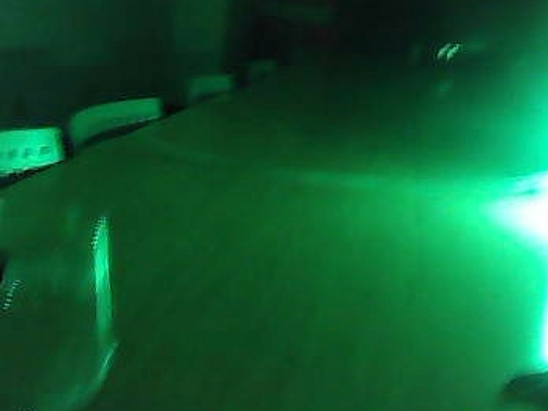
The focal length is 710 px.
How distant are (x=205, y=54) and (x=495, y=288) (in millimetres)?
4986

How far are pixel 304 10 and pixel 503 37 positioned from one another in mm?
1565

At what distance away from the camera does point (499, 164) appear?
195.6cm

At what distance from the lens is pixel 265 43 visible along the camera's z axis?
18.797 feet

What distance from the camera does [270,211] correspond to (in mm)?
1282

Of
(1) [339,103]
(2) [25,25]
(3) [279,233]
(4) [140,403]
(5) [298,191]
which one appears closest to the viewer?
(4) [140,403]

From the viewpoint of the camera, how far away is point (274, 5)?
18.512 feet

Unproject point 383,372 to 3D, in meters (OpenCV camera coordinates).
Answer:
(0.115, 0.175, 0.751)

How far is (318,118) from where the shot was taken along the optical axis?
236.4cm

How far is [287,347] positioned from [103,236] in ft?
1.311

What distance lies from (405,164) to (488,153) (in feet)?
1.319

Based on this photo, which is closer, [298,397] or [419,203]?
[298,397]

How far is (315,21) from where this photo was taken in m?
5.447

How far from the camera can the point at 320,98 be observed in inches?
115.65

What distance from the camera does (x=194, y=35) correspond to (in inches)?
225.07

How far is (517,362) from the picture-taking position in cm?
81.4

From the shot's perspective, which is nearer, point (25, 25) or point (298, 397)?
point (298, 397)

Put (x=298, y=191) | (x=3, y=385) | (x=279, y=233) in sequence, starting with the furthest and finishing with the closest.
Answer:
(x=298, y=191) > (x=279, y=233) > (x=3, y=385)

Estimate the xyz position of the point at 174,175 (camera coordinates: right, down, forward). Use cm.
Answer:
(-20.2, -6.1, 145.0)

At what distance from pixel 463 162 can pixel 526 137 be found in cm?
59.0

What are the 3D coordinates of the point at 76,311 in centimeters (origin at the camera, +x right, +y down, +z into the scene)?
(-10.4, 5.5, 37.8)

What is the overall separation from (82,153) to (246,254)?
2.081 feet

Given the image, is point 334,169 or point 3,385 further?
point 334,169
